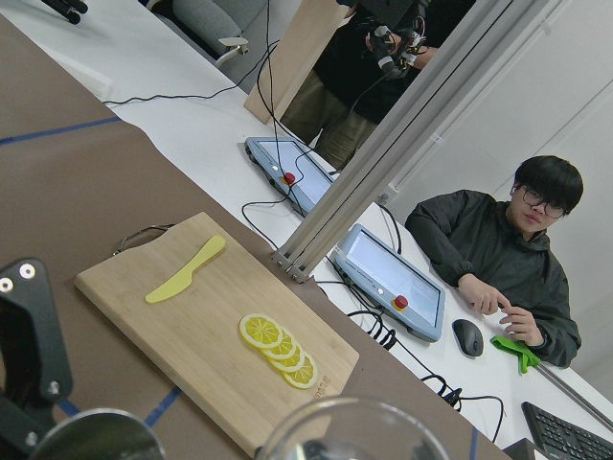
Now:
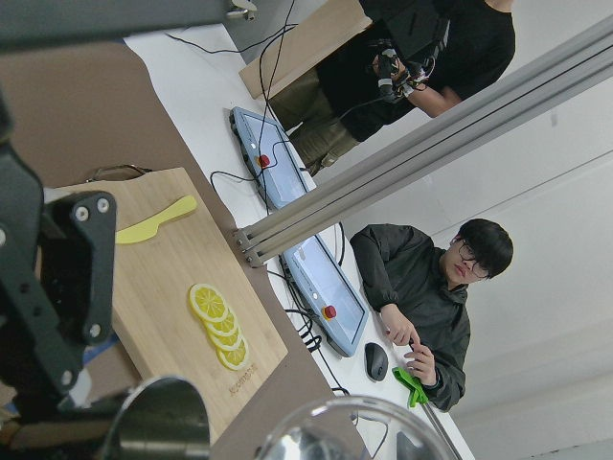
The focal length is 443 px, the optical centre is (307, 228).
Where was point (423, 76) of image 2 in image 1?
[418, 38]
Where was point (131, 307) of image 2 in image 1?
[184, 357]
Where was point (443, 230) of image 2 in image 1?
[505, 182]
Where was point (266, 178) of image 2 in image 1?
[297, 193]
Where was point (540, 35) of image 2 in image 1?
out of view
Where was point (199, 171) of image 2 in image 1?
[222, 209]
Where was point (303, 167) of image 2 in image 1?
[333, 170]
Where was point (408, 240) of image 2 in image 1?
[465, 204]
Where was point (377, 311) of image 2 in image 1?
[455, 286]
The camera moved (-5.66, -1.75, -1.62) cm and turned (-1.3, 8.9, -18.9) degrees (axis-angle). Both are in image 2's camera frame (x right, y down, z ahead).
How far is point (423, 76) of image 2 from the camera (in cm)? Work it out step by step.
Same point in image 1: (418, 38)
Lens distortion: small
Without the rotation = (418, 38) rotated by (1.3, -8.9, 18.9) degrees = (404, 67)
Shift in x = 404 - 423 = -19 px
Pixels from centre = 404 - 307 = 97 px
Depth = (focal length · move right - pixels from centre · move ahead) / shift = (443 · (-5.66) - 97 · (-1.62)) / (-19) = (-2507.38 - (-157.14)) / (-19) = -2350.24 / (-19) = 123.7 cm
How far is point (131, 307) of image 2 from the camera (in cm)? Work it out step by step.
Same point in image 1: (184, 357)
Lens distortion: small
Without the rotation = (184, 357) rotated by (1.3, -8.9, 18.9) degrees = (71, 293)
Shift in x = 71 - 131 = -60 px
Pixels from centre = 71 - 307 = -236 px
Depth = (focal length · move right - pixels from centre · move ahead) / shift = (443 · (-5.66) - (-236) · (-1.62)) / (-60) = (-2507.38 - 382.32) / (-60) = -2889.7 / (-60) = 48.2 cm
